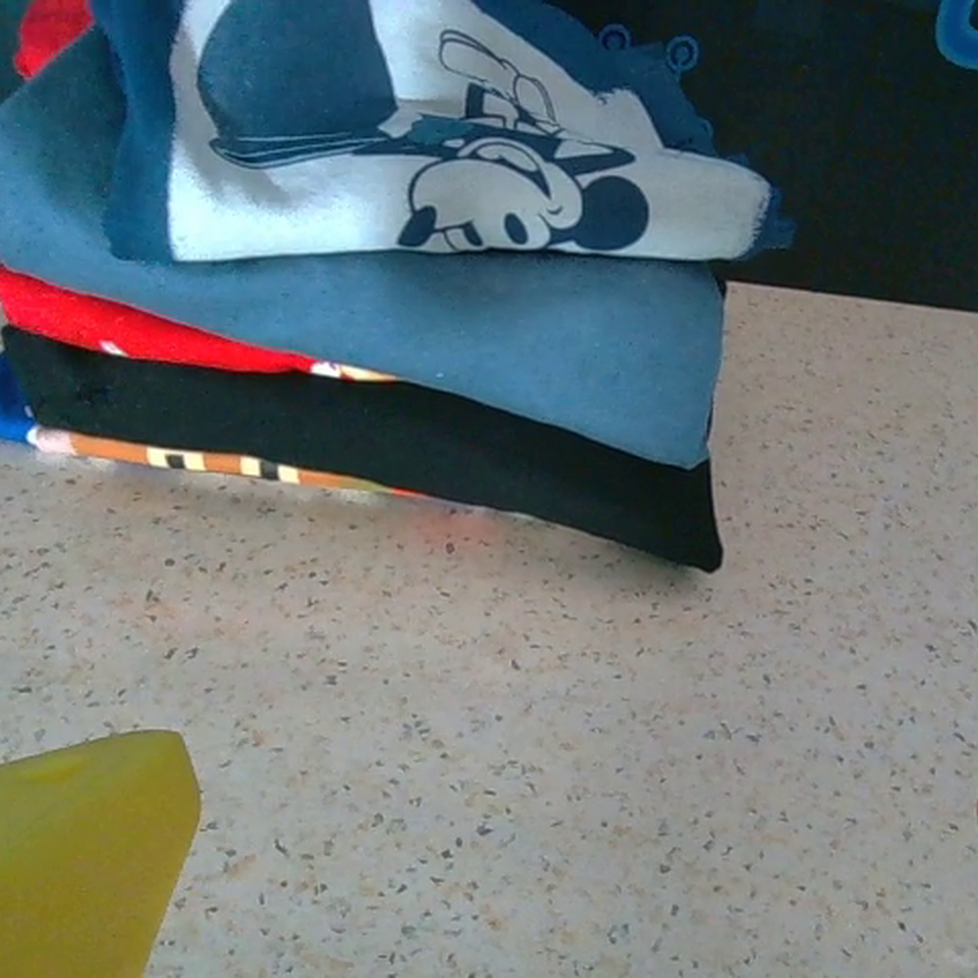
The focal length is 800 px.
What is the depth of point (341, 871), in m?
0.214
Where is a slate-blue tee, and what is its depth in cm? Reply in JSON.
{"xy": [514, 337], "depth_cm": 24.8}
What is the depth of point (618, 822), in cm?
23.6
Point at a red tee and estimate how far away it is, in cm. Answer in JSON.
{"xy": [129, 324], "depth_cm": 24.9}
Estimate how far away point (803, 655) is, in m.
0.293
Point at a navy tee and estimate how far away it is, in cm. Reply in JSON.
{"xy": [147, 123], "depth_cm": 20.9}
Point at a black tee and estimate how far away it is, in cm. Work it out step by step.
Position in the image: (453, 465)
Edge pixels: (7, 357), (713, 512)
Apparent size = sqrt((713 - 7)**2 + (512 - 357)**2) = 723 px
True size ~ 25.1 cm
Distance = focal length * true size / apparent size = 800 * 25.1 / 723 = 27.8 cm
